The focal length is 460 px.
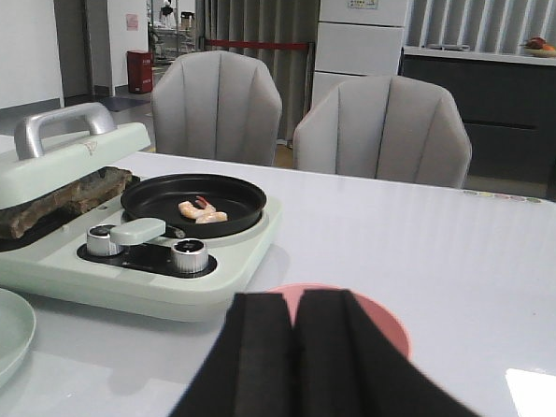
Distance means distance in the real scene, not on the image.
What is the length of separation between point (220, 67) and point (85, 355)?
1.564 meters

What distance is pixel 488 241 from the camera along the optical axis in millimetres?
662

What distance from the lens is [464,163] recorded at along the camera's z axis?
1163 millimetres

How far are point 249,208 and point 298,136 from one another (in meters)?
0.746

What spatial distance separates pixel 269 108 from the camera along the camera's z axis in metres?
1.706

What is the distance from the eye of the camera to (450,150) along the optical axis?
1.190 metres

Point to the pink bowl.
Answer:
(383, 323)

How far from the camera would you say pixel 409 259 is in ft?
1.956

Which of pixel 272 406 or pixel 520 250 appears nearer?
pixel 272 406

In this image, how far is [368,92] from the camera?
1.328 m

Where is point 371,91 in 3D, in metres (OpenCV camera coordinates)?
(0.271, -0.340, 1.329)

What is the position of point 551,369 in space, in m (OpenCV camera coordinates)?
(0.243, 0.143, 0.411)

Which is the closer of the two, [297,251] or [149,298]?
[149,298]

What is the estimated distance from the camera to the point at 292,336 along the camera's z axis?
9.7 cm

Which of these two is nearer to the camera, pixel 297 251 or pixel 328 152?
pixel 297 251

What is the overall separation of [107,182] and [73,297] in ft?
0.586

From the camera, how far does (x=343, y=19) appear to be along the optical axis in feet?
10.025

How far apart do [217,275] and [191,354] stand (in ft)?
0.231
